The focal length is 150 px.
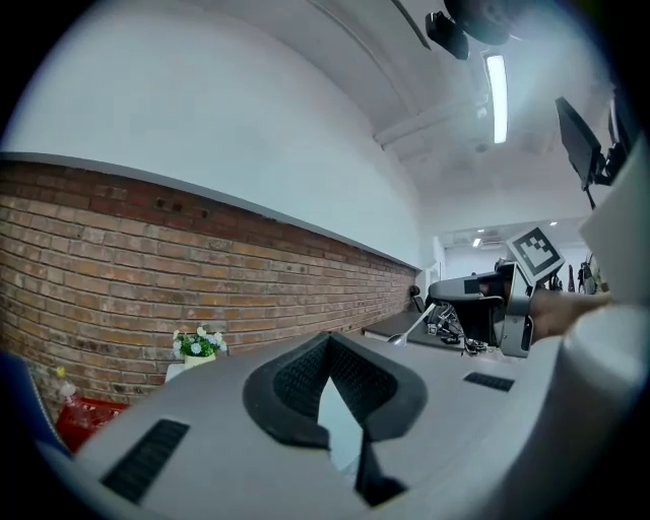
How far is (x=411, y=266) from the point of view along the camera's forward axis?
2.053 meters

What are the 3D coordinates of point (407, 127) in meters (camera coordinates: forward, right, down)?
(1.218, 0.885, -1.406)

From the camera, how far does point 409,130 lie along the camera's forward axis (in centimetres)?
124.8

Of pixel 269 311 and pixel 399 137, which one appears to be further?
pixel 399 137

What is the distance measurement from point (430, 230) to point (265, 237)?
2.815 metres

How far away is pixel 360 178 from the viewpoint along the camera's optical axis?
1.104 m

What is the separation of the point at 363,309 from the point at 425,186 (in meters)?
2.848

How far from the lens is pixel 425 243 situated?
2453mm

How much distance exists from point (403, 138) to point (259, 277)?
6.655 ft

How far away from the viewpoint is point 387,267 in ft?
5.348

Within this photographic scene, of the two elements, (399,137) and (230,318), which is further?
(399,137)

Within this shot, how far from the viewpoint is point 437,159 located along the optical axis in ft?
6.230

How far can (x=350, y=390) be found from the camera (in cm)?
7.8

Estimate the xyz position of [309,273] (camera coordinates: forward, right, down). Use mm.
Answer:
(887, -91, 88)

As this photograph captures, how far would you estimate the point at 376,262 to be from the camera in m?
1.454

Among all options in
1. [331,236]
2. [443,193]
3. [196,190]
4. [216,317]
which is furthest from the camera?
[443,193]

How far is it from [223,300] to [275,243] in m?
0.361

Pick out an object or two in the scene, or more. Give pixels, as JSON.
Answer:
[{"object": "spoon", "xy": [416, 323]}]
